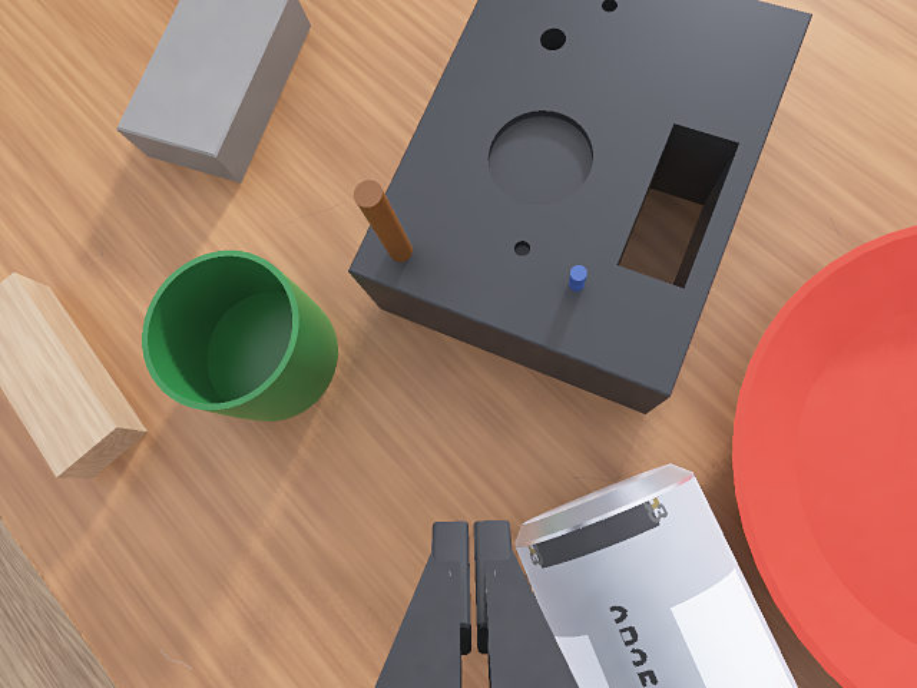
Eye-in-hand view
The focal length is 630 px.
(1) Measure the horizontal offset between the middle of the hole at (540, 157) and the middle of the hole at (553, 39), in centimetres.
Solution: 4.1
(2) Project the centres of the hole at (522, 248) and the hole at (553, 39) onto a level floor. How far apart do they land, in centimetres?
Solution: 7.0
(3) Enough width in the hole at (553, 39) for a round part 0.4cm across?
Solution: Yes.
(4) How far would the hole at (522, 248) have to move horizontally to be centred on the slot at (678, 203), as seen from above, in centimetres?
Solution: 4.6
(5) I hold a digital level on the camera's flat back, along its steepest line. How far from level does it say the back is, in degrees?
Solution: 15
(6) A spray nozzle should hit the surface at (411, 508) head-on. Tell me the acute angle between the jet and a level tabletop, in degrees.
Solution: 90
